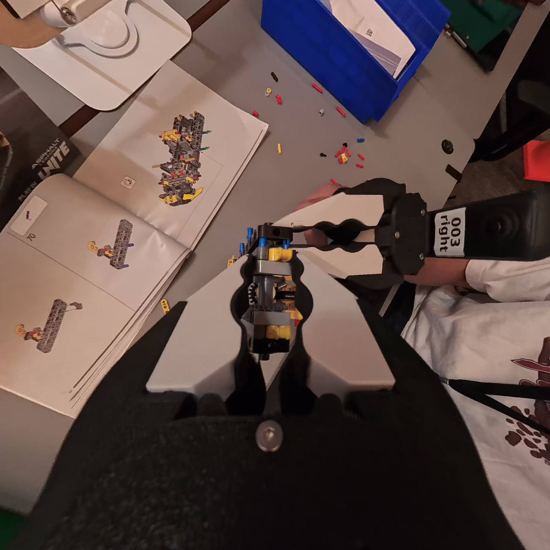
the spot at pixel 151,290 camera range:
0.334 m
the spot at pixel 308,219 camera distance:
0.159 m
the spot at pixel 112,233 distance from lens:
0.319 m
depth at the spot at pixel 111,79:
0.354 m
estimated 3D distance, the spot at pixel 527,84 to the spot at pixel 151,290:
1.112 m
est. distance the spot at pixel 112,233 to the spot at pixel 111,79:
0.247 m
